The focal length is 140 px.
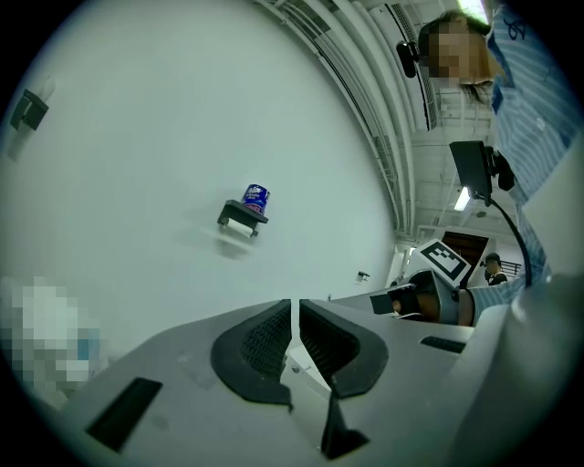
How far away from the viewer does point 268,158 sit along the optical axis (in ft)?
2.064

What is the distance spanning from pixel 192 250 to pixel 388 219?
3.282 meters

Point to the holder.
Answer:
[240,220]

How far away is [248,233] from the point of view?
51.5 cm

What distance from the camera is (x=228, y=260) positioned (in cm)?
56.2

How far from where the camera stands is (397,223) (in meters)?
3.037

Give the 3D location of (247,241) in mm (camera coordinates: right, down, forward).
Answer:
(-215, 40, 616)

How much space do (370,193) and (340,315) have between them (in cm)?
196.0

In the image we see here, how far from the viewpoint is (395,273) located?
4135 mm

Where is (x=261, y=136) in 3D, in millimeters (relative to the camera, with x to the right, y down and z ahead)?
(-160, -470, 581)

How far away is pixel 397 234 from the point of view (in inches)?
147.01

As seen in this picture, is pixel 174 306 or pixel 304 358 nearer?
pixel 174 306

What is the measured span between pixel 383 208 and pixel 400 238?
8.972 ft

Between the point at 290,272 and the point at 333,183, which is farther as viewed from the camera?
the point at 333,183

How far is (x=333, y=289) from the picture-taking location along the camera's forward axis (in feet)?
4.152

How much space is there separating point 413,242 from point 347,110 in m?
4.657

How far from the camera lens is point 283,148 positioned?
677 mm

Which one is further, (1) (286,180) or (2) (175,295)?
(1) (286,180)
